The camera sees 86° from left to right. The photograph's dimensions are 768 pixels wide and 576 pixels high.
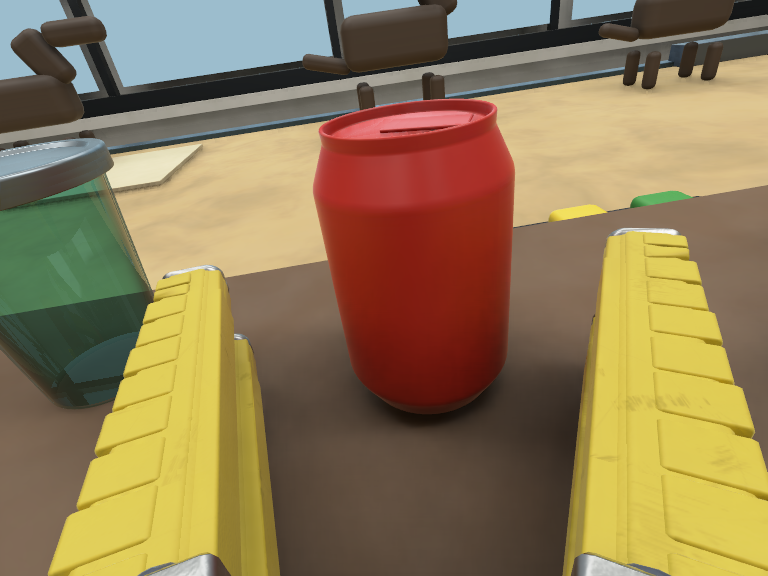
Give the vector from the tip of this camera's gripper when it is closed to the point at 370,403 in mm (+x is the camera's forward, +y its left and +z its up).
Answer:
(9, 14, -39)

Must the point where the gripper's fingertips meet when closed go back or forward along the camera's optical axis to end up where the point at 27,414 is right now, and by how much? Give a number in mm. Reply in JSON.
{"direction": "forward", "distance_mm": 27}

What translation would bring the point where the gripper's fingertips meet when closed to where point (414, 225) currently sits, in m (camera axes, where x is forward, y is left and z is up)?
(-0.045, 0.001, 0.020)

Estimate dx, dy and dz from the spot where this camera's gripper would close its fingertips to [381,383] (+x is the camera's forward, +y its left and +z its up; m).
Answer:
(-0.010, 0.010, -0.027)

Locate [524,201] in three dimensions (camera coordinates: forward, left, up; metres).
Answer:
(0.544, -0.184, 0.114)

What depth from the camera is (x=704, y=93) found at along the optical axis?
94.1 centimetres

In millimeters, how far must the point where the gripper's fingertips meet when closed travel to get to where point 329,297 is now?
84

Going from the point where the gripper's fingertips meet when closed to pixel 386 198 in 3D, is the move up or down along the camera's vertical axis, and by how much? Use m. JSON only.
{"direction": "up", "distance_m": 0.026}

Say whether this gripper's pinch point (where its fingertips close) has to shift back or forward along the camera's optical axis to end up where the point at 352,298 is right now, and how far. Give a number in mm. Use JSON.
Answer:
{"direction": "back", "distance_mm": 23}

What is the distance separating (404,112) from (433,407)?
0.323 feet

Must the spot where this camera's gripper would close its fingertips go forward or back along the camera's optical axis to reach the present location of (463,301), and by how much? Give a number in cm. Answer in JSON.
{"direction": "back", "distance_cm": 3.1}

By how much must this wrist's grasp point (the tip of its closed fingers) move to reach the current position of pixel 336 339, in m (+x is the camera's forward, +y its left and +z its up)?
(0.044, 0.031, -0.019)

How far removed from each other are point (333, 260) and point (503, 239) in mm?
49

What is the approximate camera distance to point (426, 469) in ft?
0.424

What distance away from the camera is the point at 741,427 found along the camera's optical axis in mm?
65

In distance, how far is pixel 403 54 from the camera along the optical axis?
1004 millimetres

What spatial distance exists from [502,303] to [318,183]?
0.216ft

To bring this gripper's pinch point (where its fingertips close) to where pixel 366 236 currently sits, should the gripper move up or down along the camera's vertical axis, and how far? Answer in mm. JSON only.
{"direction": "up", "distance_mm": 18}

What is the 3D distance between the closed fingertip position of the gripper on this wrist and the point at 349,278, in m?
0.034

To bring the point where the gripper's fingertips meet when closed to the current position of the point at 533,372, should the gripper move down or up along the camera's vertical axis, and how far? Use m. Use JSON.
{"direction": "down", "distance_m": 0.028}
